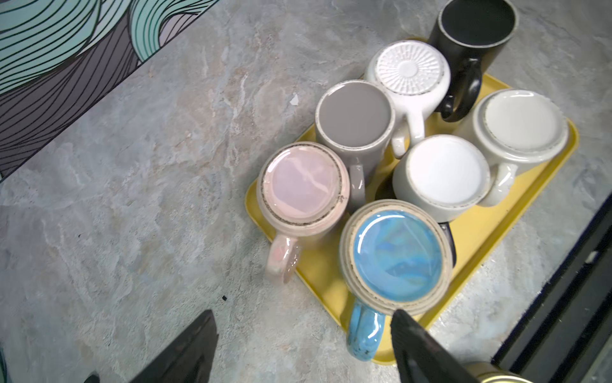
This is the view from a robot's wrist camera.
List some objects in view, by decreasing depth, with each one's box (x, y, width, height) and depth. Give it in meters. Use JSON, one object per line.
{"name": "yellow tray", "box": [245, 74, 334, 291], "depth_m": 0.264}
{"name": "white mug", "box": [364, 40, 86, 118], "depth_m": 0.239}
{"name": "black mug", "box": [427, 0, 91, 122], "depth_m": 0.234}
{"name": "white mug", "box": [453, 89, 116, 118], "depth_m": 0.212}
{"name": "gray mug", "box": [315, 80, 81, 133], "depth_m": 0.206}
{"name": "white mug", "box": [392, 135, 98, 88], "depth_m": 0.189}
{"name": "white mug", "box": [257, 142, 93, 142], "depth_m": 0.189}
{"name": "blue mug", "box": [339, 199, 113, 162], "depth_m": 0.167}

